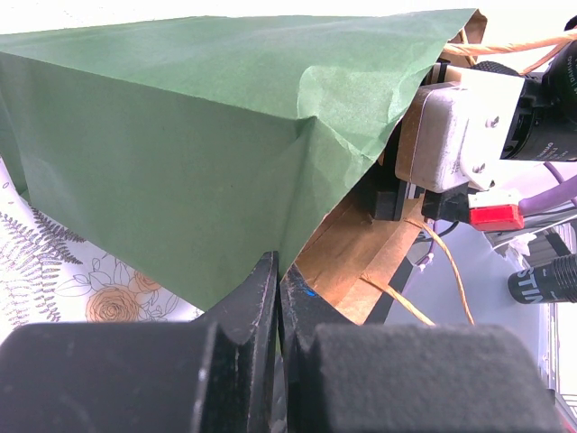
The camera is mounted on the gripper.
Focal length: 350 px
<question>Determine the distance from pixel x=123, y=14 to pixel x=181, y=286. I need it in centimetres. Digits only.</question>
<answer>36.0</answer>
<question>What's the distance from my viewpoint to pixel x=181, y=286 (centimetres)? Digits only.</question>
<answer>17.7</answer>
<question>I want the one farther from the camera, pixel x=347, y=142 or pixel x=123, y=14.</question>
<answer>pixel x=123, y=14</answer>
<question>What's the z-distance of pixel x=252, y=147 from the camera (centimetres)? Digits only.</question>
<answer>12.2</answer>
<question>depth of pixel x=150, y=215
I need it in centimetres. Digits only.</question>
<answer>16.9</answer>
<question>Looking at this photo, what's the depth of pixel x=539, y=23 (centimetres)? Digits only.</question>
<answer>57.6</answer>
<question>Range to pixel x=325, y=39 (centimetres)? Digits only.</question>
<answer>13.5</answer>
